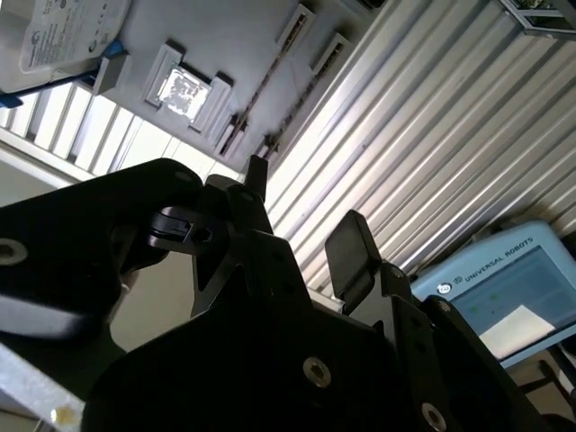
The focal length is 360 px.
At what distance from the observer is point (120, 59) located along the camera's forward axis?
0.957ft

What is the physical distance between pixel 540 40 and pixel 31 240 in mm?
391

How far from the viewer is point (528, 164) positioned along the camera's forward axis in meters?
0.367

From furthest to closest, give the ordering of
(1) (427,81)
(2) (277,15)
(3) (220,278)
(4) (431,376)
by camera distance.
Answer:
(1) (427,81) → (2) (277,15) → (3) (220,278) → (4) (431,376)

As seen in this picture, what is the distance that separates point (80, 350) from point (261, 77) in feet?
0.948

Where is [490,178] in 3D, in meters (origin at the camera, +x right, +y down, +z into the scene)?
(0.214, -0.039, 0.373)

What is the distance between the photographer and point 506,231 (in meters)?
0.372

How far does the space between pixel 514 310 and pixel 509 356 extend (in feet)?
0.306

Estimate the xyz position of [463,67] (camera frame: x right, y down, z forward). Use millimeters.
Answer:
(158, -132, 316)

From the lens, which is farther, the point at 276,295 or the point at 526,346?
the point at 526,346

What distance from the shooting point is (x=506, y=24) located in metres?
0.299

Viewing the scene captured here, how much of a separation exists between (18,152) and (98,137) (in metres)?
0.088

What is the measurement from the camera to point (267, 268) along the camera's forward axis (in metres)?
0.083

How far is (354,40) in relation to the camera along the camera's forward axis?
11.78 inches

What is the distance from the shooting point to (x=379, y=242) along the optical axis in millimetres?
414

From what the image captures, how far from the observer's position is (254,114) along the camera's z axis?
1.081 ft

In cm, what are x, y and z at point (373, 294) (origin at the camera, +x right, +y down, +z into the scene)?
(2.8, 2.5, 11.3)

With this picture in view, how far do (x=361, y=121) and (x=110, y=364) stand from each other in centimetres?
31.8

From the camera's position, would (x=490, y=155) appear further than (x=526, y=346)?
No

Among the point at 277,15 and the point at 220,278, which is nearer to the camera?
the point at 220,278

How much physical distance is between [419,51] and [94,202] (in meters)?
0.311

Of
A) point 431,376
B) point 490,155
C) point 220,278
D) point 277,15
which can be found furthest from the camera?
point 490,155

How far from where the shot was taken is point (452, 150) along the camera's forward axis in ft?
1.171
